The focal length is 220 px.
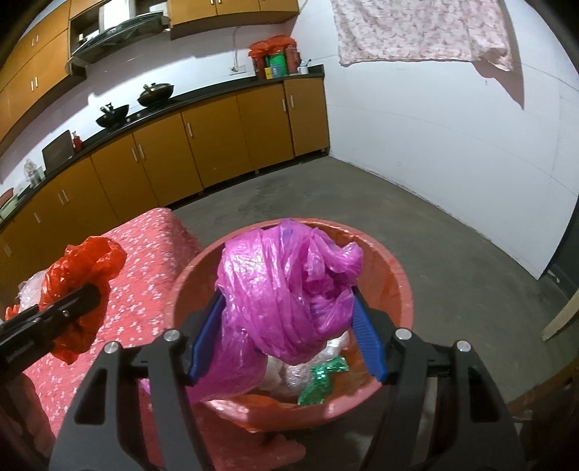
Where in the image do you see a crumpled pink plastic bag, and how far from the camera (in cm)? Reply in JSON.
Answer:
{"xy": [286, 289], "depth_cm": 8.8}

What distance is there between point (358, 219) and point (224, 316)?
1.121 meters

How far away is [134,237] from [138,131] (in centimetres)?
126.4

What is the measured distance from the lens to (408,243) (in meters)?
0.928

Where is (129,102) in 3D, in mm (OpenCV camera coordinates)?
(-1401, -1180, 1305)

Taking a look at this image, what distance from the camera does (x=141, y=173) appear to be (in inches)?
50.70

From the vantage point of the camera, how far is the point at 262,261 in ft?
0.314

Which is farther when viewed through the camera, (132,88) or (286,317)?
(132,88)

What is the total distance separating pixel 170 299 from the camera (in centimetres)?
22.8

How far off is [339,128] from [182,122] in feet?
3.946

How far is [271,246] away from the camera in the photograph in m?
0.099

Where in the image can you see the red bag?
(83,264)

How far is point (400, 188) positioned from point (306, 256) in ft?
4.807

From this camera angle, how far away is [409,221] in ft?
3.439

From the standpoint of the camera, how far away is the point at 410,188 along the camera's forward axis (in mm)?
1244

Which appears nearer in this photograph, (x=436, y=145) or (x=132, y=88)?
(x=436, y=145)

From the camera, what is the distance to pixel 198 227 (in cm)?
130.6

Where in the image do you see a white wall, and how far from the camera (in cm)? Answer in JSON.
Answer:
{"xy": [452, 145], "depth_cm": 83.4}

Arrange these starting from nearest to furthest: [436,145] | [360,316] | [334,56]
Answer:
[360,316]
[436,145]
[334,56]

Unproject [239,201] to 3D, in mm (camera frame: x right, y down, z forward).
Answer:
(-336, -234, 1477)

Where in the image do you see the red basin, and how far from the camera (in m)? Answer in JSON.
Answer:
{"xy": [394, 268], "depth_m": 0.231}
